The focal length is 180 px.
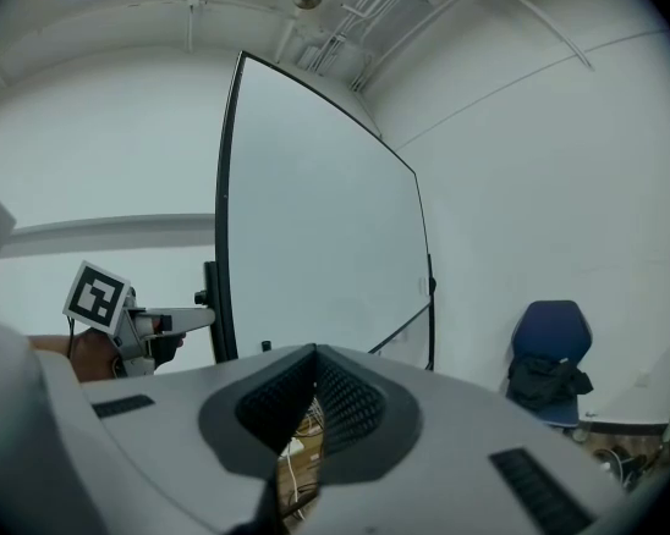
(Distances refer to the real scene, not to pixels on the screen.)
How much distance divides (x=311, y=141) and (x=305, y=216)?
236 millimetres

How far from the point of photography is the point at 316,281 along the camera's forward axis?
44.1 centimetres

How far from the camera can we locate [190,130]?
2.437ft

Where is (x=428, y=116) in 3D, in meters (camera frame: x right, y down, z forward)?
(0.810, -1.233, 1.179)

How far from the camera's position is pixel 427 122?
120.5 cm

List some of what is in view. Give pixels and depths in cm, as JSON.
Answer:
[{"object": "whiteboard", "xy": [317, 221], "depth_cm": 45.2}]

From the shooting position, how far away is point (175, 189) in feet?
2.387

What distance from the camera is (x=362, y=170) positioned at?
0.643 m

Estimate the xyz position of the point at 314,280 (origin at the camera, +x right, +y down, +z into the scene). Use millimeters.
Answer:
(-48, 31, 437)

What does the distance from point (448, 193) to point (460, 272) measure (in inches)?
23.56

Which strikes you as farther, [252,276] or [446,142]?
[446,142]

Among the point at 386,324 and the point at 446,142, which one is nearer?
the point at 386,324

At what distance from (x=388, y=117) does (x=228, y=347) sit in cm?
215.3

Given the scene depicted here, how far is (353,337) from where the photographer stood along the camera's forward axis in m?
0.545

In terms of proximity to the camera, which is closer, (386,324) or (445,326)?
(386,324)

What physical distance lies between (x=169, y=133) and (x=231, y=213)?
110.1 cm

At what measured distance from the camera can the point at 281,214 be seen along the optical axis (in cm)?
37.2

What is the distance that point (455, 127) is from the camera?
104.2 centimetres
